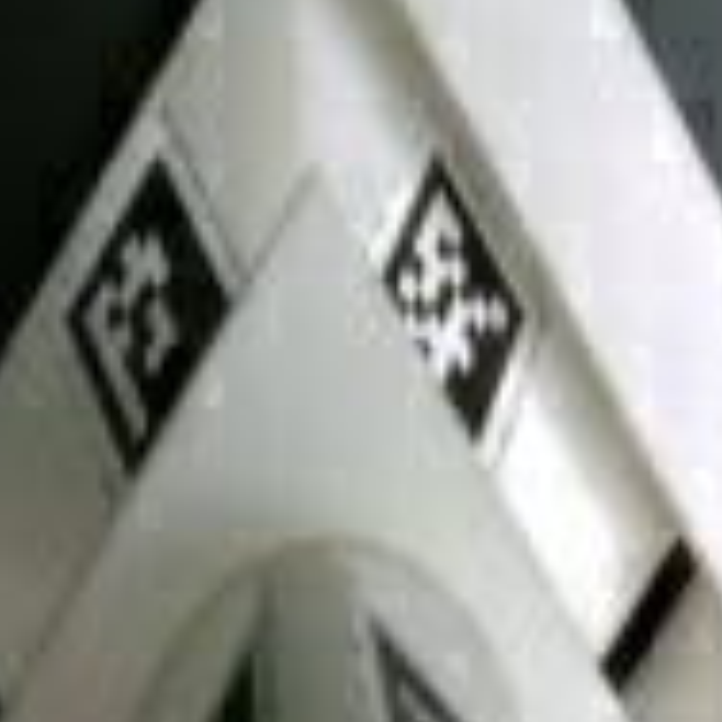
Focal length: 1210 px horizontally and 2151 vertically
<question>distance camera the spot at pixel (x=103, y=126)
(1) 0.98 metres (2) 0.32 metres (3) 0.56 metres (4) 0.19 metres</question>
<answer>4</answer>
<question>Which is closer to where the photo was taken from, the spot at pixel (x=49, y=349) or the spot at pixel (x=26, y=687)?
(1) the spot at pixel (x=26, y=687) (2) the spot at pixel (x=49, y=349)</question>
<answer>1</answer>
<question>Relative to the camera, is the spot at pixel (x=618, y=441) farther off than the spot at pixel (x=303, y=602)?
(1) No (2) Yes</question>
<answer>2</answer>
<question>Say the depth of the spot at pixel (x=464, y=334).
(1) 0.10 metres (2) 0.18 metres</question>
<answer>2</answer>
